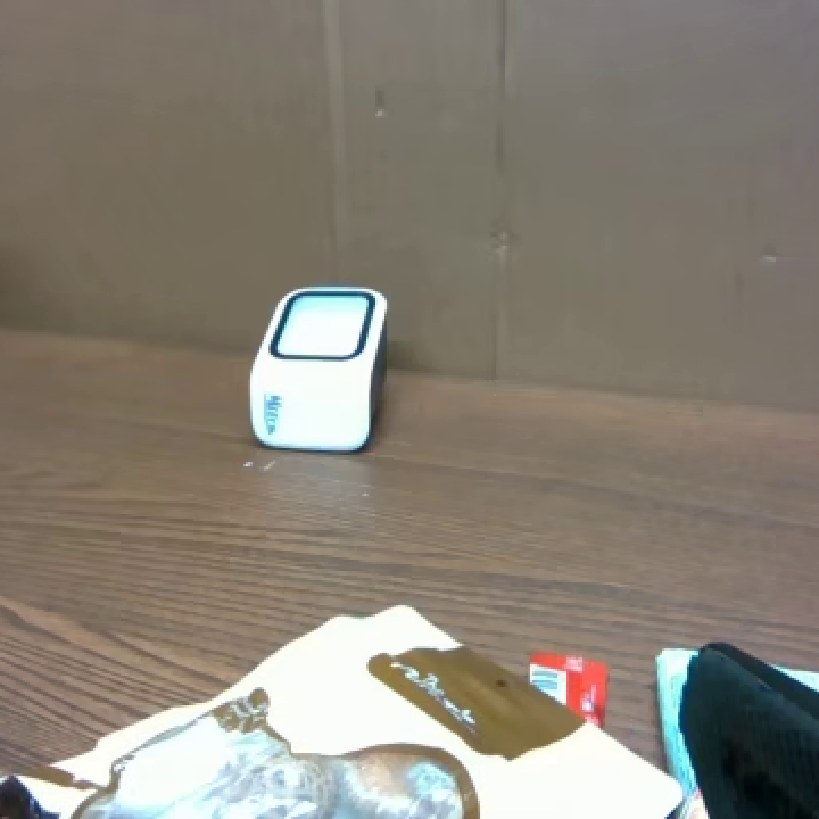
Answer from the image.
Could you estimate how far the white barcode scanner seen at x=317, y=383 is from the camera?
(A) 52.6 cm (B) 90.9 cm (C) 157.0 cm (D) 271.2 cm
(A)

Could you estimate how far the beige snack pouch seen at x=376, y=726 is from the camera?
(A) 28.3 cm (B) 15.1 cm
(A)

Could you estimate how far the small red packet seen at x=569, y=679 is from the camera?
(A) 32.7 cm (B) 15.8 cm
(A)

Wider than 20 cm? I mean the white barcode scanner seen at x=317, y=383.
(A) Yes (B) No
(B)

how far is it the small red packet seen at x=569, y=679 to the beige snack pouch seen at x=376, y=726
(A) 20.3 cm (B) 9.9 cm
(B)

